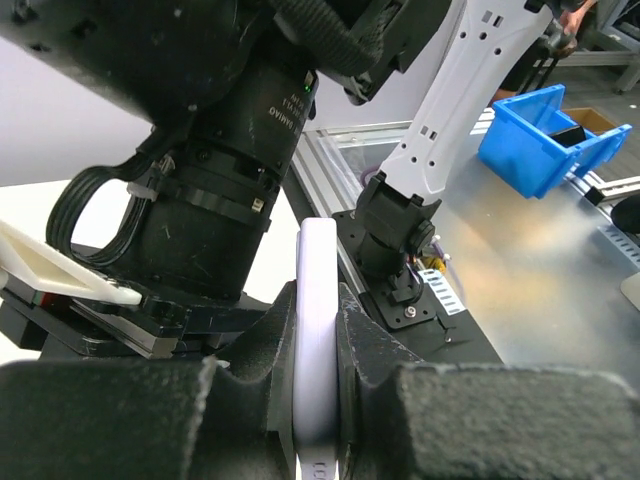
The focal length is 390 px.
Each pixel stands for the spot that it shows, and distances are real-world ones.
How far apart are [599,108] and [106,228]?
14.017ft

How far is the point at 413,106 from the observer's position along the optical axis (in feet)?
2.51

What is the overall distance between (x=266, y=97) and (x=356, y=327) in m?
0.10

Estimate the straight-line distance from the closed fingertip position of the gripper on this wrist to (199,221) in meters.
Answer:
0.05

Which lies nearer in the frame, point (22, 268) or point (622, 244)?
point (22, 268)

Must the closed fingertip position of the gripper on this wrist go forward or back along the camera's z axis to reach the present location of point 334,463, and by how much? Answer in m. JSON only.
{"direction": "back", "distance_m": 0.048}

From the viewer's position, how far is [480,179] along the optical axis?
72.7cm

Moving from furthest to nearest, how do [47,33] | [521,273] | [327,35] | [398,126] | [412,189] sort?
1. [398,126]
2. [521,273]
3. [412,189]
4. [327,35]
5. [47,33]

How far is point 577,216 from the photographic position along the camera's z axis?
27.98 inches

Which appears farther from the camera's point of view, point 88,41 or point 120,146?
point 120,146

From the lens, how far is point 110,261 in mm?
141

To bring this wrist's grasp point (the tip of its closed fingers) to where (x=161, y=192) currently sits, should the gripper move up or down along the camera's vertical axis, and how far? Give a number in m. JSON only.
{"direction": "up", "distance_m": 0.038}

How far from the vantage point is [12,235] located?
10.2 centimetres

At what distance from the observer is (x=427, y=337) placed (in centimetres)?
47.8

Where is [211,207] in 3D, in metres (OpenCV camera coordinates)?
(-0.042, -0.015, 0.150)

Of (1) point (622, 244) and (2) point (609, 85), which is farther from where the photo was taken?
(2) point (609, 85)

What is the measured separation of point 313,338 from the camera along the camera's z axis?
0.11 m

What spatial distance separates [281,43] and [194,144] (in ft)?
0.17

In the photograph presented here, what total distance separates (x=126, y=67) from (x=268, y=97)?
58mm

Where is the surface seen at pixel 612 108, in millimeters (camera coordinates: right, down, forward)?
(2662, -1264, 3556)

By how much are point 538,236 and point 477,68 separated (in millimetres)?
404

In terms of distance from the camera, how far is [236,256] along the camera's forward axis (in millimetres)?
163

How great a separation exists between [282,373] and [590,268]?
2.298 ft

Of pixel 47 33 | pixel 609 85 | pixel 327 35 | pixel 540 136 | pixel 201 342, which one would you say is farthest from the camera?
pixel 609 85

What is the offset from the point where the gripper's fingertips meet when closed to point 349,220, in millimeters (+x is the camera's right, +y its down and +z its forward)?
(42, -55, 429)

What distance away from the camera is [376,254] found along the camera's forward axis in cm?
49.2

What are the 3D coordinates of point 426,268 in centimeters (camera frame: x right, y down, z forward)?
(14.8, 3.1, 55.5)
